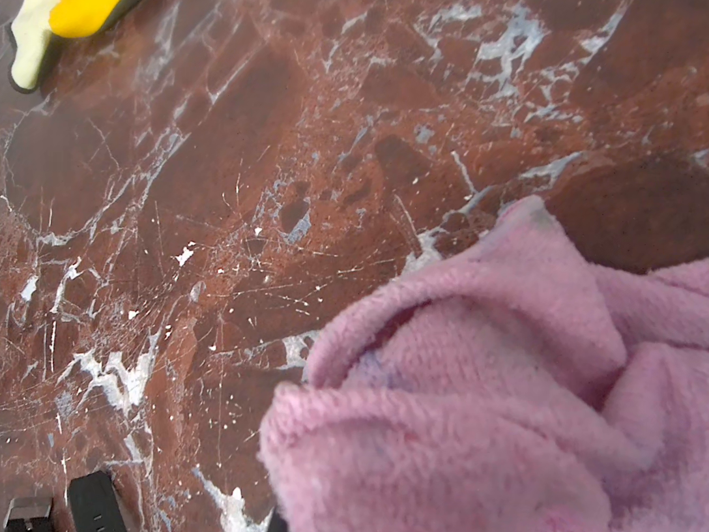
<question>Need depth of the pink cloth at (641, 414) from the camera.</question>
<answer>0.128 meters</answer>
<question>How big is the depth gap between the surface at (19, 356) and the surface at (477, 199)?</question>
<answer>0.108 meters</answer>
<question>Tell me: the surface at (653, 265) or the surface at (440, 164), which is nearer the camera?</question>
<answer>The surface at (653, 265)</answer>
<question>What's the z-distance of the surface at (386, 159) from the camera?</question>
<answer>0.204 meters</answer>
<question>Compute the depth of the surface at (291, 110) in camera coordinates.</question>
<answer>0.230 meters</answer>
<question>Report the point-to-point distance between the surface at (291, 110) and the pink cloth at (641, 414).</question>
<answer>0.189 meters</answer>
